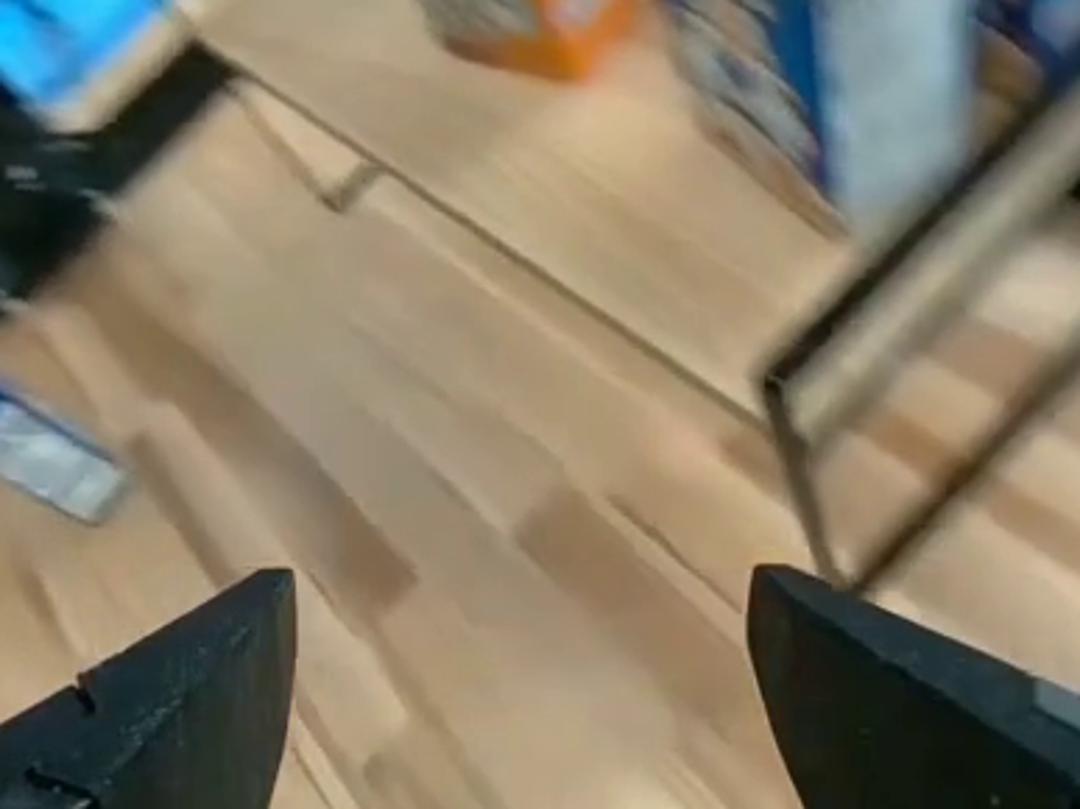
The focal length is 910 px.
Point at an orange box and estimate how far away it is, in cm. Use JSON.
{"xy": [526, 4], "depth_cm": 30.9}
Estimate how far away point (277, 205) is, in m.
0.627
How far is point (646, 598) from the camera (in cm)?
39.1
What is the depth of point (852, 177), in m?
0.236
